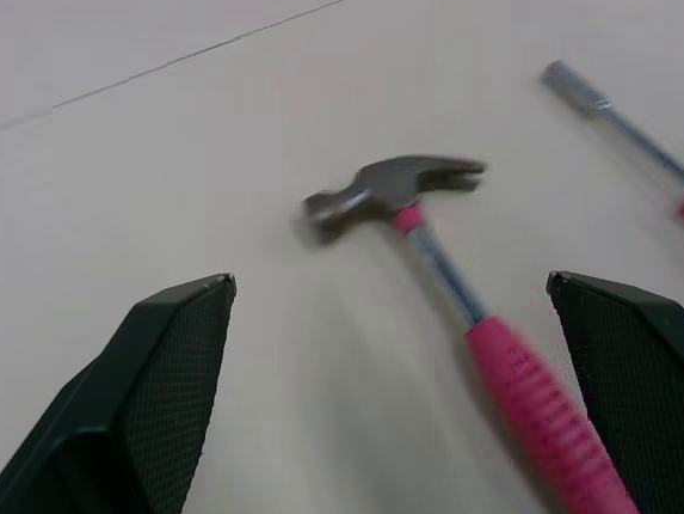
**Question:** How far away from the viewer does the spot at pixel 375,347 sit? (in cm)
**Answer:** ~17.4 centimeters.

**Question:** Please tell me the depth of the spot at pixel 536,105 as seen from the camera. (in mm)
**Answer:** ~224 millimeters.

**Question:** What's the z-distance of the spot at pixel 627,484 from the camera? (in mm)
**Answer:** ~75 millimeters.

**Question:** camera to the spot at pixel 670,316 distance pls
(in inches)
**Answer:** ~2.7 inches.

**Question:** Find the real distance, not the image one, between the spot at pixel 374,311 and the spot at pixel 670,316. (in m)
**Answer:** ~0.118 meters.

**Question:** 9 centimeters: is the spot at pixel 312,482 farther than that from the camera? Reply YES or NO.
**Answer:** YES.

